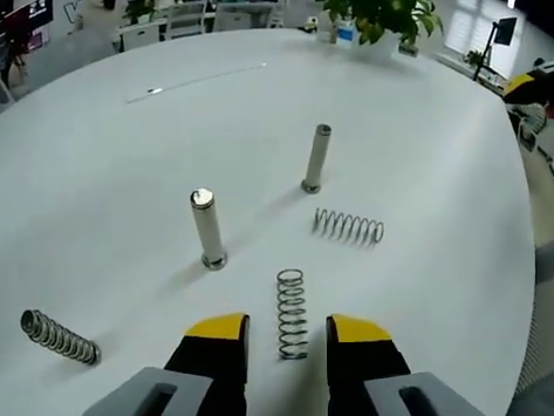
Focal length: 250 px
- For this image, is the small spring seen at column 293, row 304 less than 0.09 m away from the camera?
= no
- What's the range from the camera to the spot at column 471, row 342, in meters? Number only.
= 0.11
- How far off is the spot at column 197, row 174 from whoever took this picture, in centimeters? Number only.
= 21
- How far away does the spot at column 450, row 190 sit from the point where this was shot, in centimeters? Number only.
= 23
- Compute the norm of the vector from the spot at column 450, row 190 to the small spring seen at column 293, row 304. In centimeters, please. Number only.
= 22
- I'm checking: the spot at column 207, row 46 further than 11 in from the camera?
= yes
